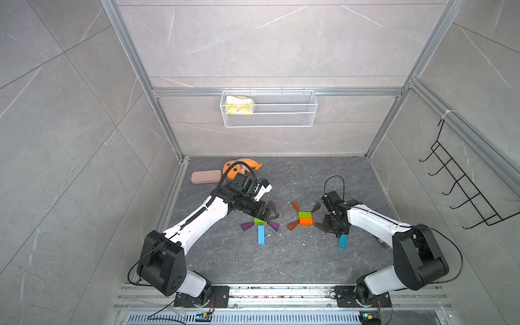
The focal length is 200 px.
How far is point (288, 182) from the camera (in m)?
1.106
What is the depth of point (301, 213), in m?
0.960
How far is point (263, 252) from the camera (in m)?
0.863
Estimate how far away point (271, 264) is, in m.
0.831
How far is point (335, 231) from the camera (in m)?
0.775
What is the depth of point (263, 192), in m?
0.747
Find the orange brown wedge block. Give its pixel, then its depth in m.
(295, 205), 0.988 m
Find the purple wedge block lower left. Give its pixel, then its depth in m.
(244, 226), 0.919 m
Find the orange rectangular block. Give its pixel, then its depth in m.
(303, 221), 0.917 m
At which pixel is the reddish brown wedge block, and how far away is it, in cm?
(291, 226), 91.2 cm
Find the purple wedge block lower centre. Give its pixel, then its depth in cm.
(275, 226), 92.0 cm
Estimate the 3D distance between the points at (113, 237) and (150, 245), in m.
0.440
